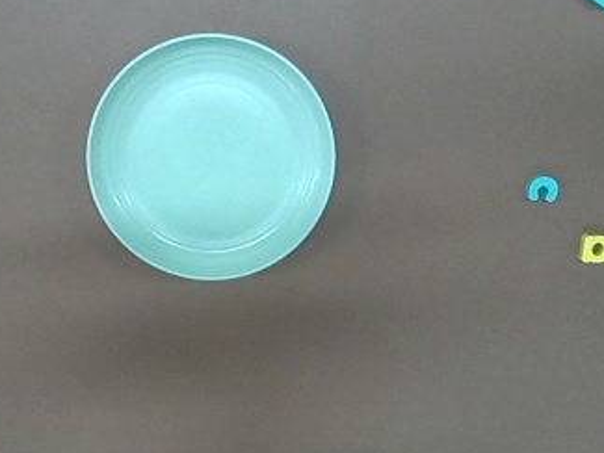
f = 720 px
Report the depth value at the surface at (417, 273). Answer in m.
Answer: approx. 0.632 m
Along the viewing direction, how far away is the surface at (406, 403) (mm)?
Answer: approx. 660 mm
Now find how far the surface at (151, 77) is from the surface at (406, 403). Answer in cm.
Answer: approx. 36.2 cm
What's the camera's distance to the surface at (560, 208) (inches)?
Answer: approx. 24.9 in
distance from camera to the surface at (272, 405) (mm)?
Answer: approx. 645 mm
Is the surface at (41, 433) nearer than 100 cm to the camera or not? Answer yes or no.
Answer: yes
